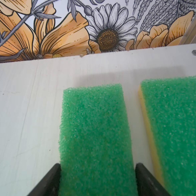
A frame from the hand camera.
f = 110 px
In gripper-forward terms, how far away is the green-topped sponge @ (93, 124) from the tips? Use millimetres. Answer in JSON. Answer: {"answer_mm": 24}
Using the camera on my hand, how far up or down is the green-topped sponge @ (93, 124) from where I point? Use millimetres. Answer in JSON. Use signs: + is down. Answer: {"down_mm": -25}
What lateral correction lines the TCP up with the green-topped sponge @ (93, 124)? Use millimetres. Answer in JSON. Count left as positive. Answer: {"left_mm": 5}
